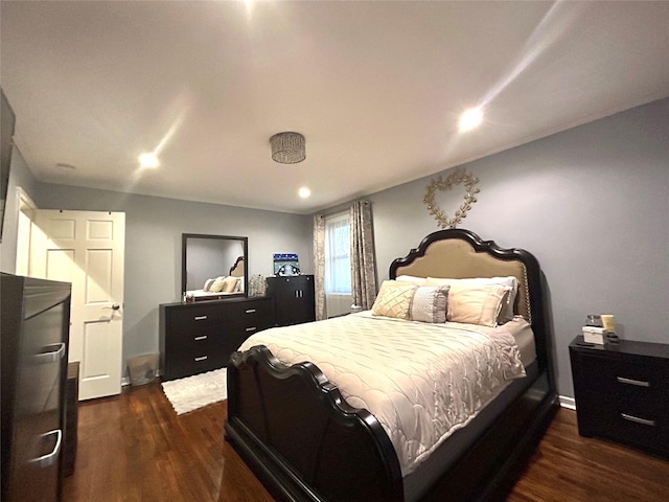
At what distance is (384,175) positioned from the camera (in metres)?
3.49

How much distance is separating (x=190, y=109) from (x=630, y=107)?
3.24 metres

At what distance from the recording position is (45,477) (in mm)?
778

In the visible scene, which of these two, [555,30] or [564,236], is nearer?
[555,30]

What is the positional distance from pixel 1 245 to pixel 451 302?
3.51 metres

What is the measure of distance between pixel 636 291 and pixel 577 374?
0.78 meters

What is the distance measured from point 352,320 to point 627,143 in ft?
8.48

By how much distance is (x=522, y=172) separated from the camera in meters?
2.68

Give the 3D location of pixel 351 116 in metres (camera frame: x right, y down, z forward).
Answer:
(0.13, -1.02, 2.15)

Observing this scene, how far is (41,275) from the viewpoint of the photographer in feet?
9.36

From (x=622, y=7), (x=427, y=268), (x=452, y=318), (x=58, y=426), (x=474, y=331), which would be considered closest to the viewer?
(x=58, y=426)

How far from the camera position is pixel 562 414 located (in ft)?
7.60

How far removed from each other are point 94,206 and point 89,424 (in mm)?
2387

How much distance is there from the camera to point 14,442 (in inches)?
20.1

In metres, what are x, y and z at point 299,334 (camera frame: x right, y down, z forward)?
(-0.26, 0.62, 2.10)

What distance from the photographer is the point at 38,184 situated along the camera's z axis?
311cm

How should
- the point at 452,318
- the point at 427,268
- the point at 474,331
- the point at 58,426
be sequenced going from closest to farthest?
1. the point at 58,426
2. the point at 474,331
3. the point at 452,318
4. the point at 427,268

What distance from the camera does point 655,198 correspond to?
2.04 metres

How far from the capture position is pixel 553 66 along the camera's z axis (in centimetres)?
169

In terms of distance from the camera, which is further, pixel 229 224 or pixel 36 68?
pixel 229 224

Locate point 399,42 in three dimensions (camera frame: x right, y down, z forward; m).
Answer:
(0.34, -1.08, 1.47)

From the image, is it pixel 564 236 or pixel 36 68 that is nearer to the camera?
pixel 36 68

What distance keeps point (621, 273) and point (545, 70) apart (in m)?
1.63
